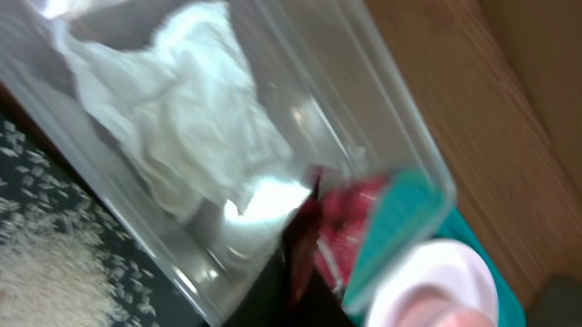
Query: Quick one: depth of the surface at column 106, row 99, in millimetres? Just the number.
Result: 207
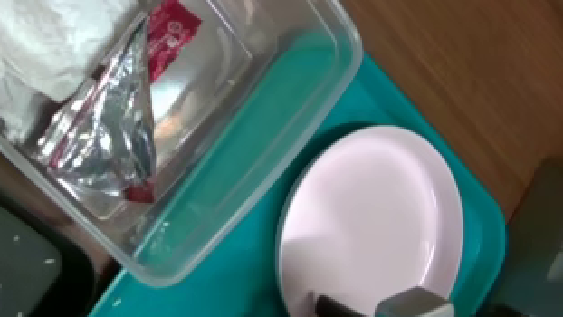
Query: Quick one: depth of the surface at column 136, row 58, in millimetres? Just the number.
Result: 325
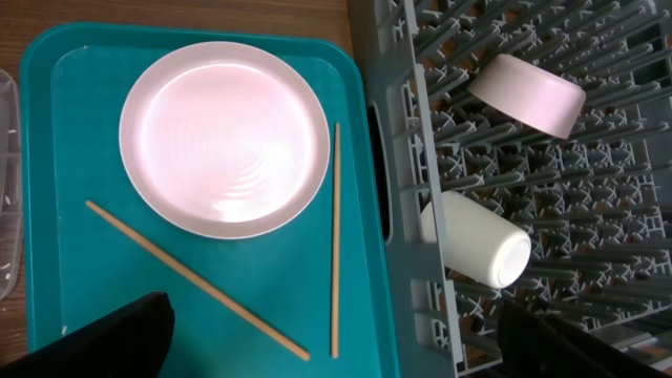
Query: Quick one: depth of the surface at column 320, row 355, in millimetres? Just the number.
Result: 335
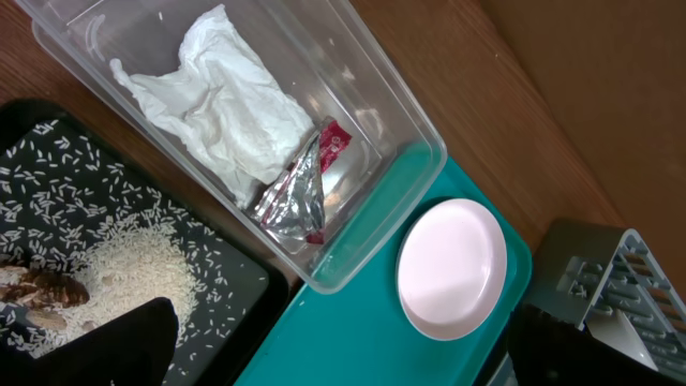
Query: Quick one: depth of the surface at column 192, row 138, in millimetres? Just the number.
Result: 297
